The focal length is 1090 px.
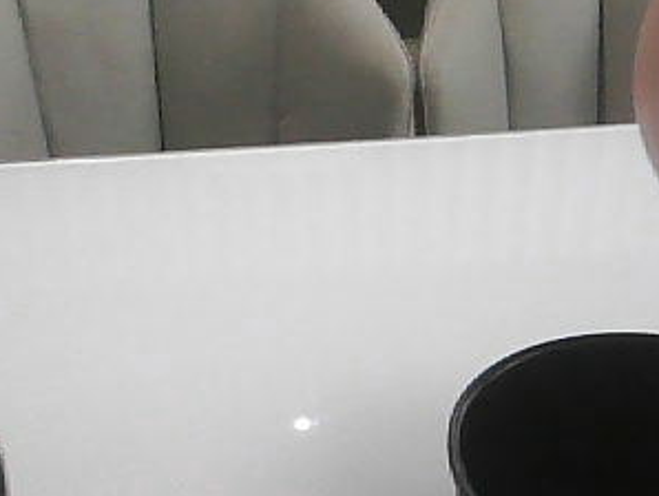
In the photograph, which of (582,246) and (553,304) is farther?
(582,246)

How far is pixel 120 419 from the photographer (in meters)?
0.565

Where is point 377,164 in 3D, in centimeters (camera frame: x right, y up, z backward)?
(3.8, 6.6, -87.0)

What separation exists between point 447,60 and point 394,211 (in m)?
0.349

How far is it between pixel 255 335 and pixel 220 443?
10.6 cm

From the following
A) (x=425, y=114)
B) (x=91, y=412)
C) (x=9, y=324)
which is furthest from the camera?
(x=425, y=114)

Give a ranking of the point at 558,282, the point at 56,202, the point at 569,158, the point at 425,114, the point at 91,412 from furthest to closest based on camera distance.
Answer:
1. the point at 425,114
2. the point at 569,158
3. the point at 56,202
4. the point at 558,282
5. the point at 91,412

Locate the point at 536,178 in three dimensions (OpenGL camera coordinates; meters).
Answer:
(0.161, 0.054, -0.849)

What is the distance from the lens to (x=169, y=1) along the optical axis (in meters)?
1.124

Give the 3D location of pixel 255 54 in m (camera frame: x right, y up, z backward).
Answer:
(-0.076, 0.198, -1.124)

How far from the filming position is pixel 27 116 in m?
1.072

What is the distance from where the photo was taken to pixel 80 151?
43.89 inches

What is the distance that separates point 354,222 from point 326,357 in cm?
17.9

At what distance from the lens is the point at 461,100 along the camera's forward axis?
1.117 m

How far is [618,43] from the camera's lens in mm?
1211

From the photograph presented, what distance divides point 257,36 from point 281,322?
53.5cm

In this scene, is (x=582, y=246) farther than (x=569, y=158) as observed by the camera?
No

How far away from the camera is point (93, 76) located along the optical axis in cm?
110.6

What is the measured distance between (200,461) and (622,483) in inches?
7.93

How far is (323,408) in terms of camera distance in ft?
1.885

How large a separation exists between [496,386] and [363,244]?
0.312m

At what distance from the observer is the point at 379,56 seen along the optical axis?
1078 mm

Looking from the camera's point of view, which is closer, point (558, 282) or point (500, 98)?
point (558, 282)
